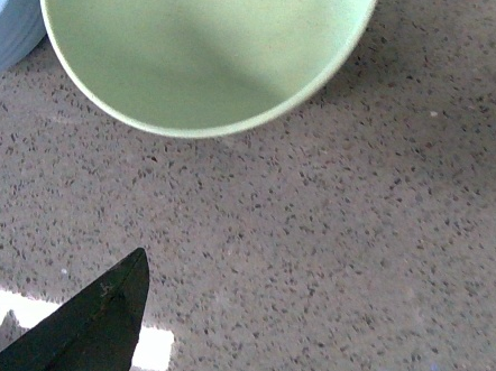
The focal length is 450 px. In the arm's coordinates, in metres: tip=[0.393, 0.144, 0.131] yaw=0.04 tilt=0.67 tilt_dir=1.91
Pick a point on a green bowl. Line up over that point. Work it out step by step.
Green bowl: pixel (204, 6)
Spot straight below the gripper: (355, 236)
Error right in the image ≈ -0.073 m
Error up in the image ≈ 0.111 m
Image right, in the arm's axes = (cos(yaw), sin(yaw)) = (cos(0.04), sin(0.04)) = (0.999, 0.040)
Image up, in the arm's axes = (-sin(yaw), cos(yaw)) = (-0.040, 0.999)
Move = error right × image right + error up × image up = -0.073 × (0.999, 0.040) + 0.111 × (-0.040, 0.999) = (-0.077, 0.108) m
Goal = tip + move = (0.393, 0.144) + (-0.077, 0.108) = (0.316, 0.252) m
Length of the move = √((-0.077)² + 0.108²) = 0.133 m
Lined up before moving (within 0.02 m)? 0.133 ≥ 0.02, so no
